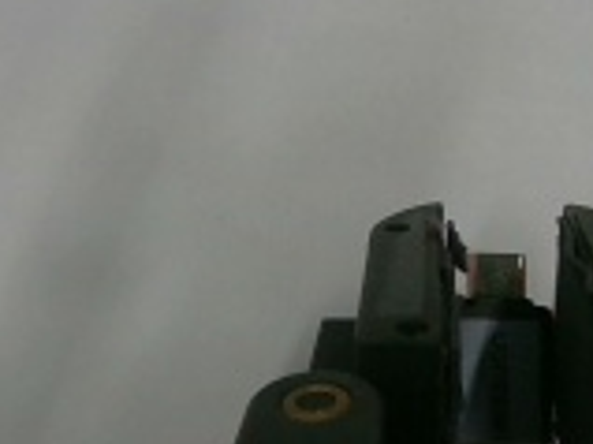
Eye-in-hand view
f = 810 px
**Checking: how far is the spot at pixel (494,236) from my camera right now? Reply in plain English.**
13.3 centimetres or so.

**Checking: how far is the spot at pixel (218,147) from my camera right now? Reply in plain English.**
14.8 centimetres or so.

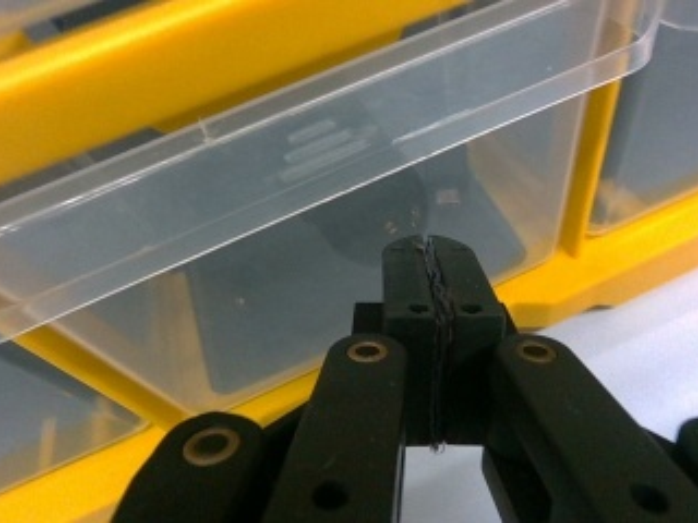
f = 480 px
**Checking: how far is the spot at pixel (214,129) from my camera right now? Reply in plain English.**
6.8 centimetres or so.

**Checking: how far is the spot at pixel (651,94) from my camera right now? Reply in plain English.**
9.5 centimetres or so.

